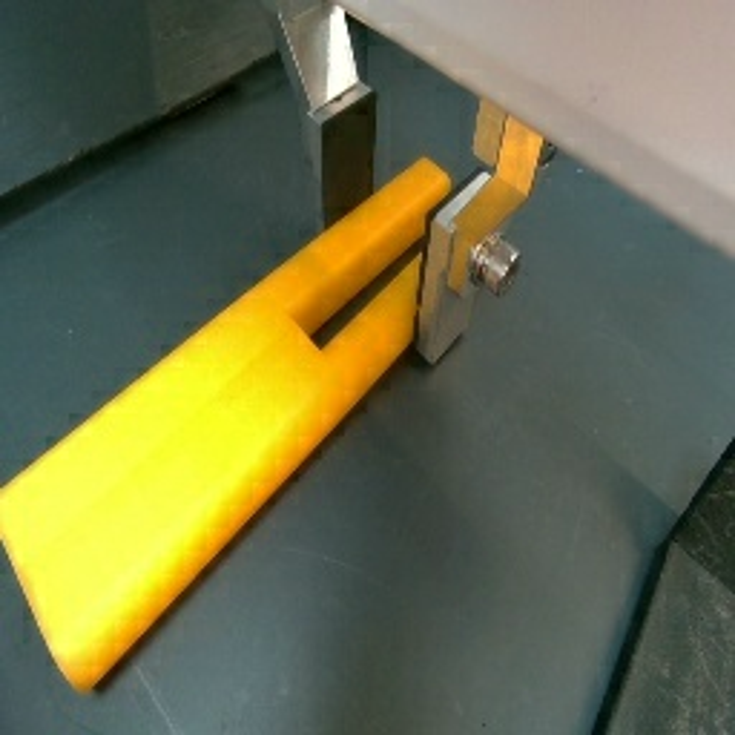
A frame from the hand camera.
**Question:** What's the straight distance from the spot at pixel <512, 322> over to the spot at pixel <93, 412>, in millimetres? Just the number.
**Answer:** 131

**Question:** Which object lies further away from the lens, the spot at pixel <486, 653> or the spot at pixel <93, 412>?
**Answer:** spot at pixel <93, 412>

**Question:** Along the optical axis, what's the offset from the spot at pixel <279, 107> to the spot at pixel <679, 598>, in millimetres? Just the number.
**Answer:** -99

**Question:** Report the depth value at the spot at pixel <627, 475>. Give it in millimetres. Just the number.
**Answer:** 127

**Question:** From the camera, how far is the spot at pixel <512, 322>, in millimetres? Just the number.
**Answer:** 151

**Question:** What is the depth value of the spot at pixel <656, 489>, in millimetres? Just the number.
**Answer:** 125

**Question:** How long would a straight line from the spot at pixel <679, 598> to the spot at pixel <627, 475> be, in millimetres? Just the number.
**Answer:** 29

